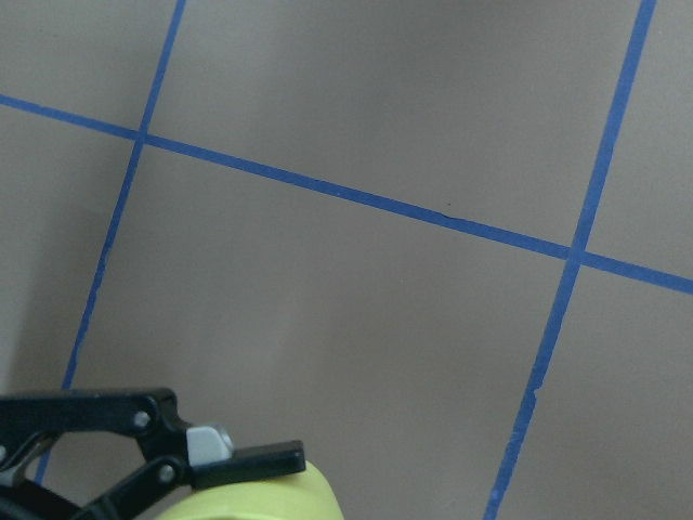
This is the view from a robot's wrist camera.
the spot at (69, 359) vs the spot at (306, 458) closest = spot at (306, 458)
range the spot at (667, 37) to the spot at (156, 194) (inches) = 17.2
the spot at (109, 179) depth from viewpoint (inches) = 19.1
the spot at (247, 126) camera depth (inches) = 17.6
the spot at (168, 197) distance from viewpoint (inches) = 18.3
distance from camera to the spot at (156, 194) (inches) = 18.5
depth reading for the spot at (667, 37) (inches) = 14.1
